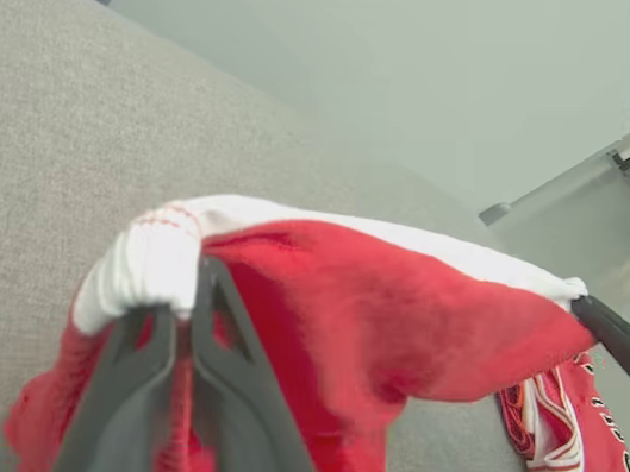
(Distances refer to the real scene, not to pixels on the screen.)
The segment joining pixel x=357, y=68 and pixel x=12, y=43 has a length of 27.0 inches.
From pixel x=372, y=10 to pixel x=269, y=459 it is 33.8 inches.
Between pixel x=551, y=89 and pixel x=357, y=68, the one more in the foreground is pixel x=357, y=68.
